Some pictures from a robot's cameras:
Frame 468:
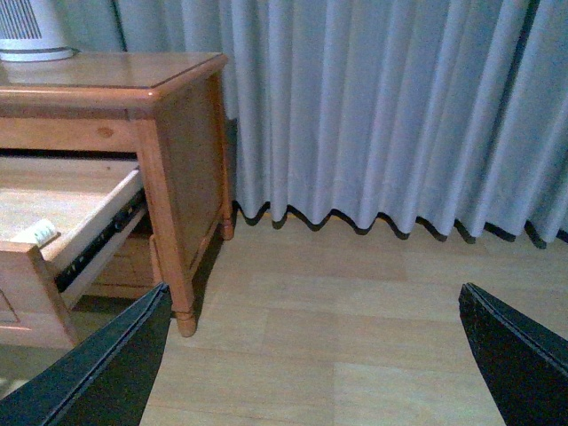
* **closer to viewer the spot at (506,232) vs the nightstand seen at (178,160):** the nightstand seen at (178,160)
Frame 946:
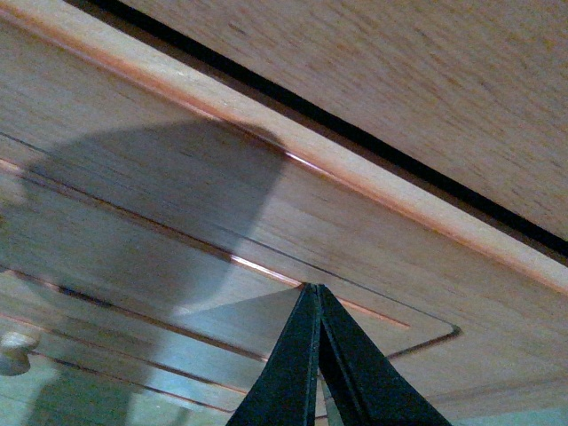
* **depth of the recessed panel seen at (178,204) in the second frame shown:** 0.075 m
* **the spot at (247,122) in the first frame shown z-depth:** 0.933 m
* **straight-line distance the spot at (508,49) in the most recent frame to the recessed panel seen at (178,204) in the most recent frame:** 0.064 m
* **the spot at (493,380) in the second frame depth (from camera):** 0.126 m
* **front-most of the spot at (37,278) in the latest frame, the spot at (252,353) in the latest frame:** the spot at (37,278) in the latest frame
